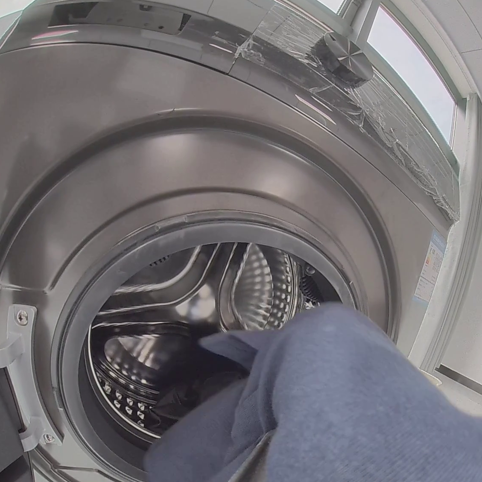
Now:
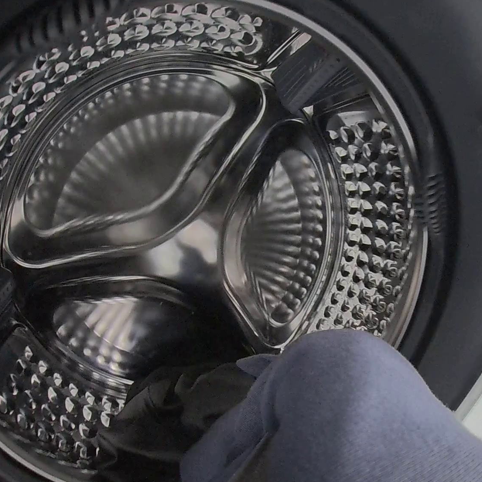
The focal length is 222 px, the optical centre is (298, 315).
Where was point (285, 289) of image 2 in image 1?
[263, 325]
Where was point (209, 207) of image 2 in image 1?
[208, 279]
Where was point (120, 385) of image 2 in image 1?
[148, 394]
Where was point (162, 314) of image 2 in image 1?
[179, 345]
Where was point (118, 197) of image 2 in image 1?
[152, 274]
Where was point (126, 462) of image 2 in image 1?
[163, 424]
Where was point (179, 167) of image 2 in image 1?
[188, 256]
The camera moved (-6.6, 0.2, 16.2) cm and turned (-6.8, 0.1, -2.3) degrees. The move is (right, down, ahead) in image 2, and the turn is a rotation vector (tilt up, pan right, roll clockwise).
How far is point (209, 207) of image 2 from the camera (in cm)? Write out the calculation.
Same point in image 1: (208, 279)
Lens distortion: too large to triangulate
Depth by eye ≈ 23.5 cm
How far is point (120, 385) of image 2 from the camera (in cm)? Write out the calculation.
Same point in image 1: (148, 394)
Lens distortion: too large to triangulate
Depth by eye ≈ 28.9 cm
